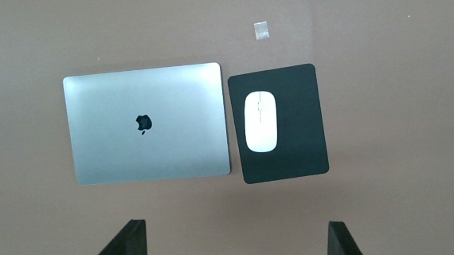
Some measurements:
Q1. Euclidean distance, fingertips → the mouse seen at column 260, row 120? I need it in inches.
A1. I'd put it at 15.9 inches.

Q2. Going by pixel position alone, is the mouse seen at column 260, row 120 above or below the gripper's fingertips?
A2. The mouse seen at column 260, row 120 appears above the gripper's fingertips in the image.

